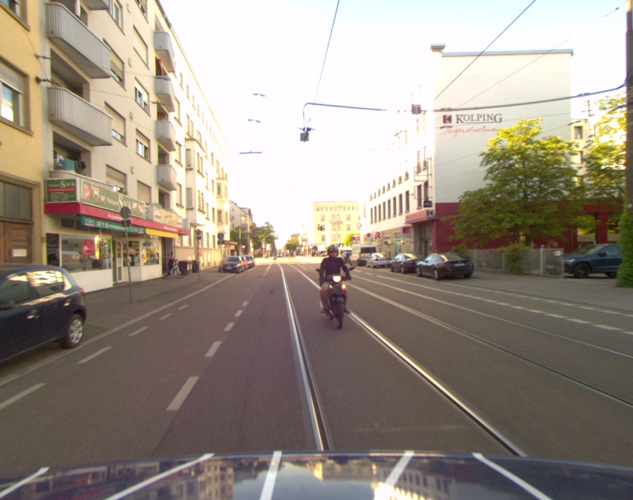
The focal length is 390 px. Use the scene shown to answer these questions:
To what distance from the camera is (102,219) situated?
43.1 feet

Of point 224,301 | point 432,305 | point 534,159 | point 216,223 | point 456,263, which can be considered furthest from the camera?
point 216,223

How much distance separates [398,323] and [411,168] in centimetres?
3137

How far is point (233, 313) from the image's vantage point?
11.0 meters

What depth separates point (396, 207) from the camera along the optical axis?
43.8 metres

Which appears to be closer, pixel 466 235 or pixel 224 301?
pixel 224 301

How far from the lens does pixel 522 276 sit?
21277 millimetres

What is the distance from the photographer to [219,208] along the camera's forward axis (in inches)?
1824

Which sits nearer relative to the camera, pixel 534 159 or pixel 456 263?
pixel 456 263

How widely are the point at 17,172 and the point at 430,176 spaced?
96.2ft

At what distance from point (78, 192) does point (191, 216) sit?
19.2 meters

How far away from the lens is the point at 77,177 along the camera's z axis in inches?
493

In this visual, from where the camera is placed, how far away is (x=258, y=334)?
313 inches

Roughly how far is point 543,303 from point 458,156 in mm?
22207

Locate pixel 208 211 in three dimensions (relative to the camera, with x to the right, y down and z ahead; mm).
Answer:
(-11715, -4115, 40647)

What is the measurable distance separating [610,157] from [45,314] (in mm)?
34471

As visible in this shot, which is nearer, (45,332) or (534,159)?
(45,332)

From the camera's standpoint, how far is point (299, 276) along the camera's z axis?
26.2m

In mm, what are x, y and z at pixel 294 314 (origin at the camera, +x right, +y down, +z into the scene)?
(-655, 1733, 10316)

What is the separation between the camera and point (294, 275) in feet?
89.8

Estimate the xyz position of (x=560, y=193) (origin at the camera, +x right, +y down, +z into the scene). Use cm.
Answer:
(1585, -369, 2751)

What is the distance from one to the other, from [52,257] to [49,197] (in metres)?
1.99

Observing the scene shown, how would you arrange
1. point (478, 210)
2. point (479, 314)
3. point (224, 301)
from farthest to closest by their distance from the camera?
point (478, 210) → point (224, 301) → point (479, 314)
